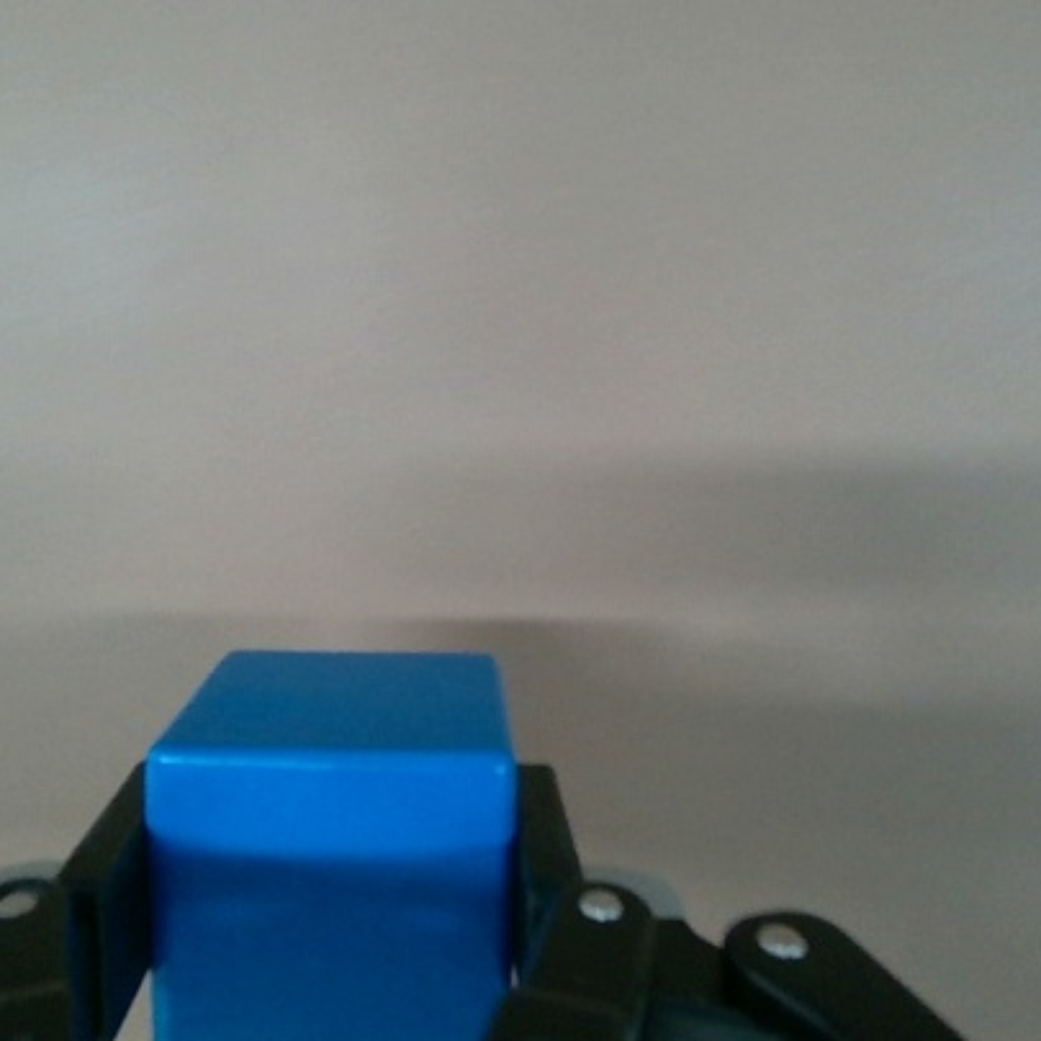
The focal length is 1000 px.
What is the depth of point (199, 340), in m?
0.251
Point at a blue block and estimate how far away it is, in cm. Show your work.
Pixel: (332, 792)
Edges: (152, 861), (510, 861)
Size in pixels = 510 - 152 = 358 px
Actual size: about 4.7 cm
Depth = focal length * actual size / size in pixels = 1000 * 4.7 / 358 = 13.1 cm
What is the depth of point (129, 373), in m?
0.254
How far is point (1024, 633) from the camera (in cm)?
23.9
